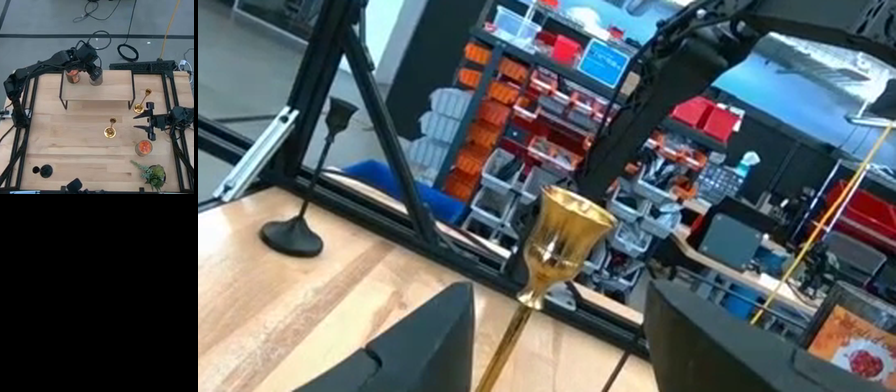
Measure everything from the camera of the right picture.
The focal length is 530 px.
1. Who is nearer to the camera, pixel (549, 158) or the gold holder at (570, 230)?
the gold holder at (570, 230)
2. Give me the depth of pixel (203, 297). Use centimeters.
42 cm
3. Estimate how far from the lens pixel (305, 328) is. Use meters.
0.45 m
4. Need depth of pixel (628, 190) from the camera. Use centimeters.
234 cm
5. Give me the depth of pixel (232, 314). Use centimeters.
42 cm
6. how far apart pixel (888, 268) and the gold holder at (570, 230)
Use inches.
164 in
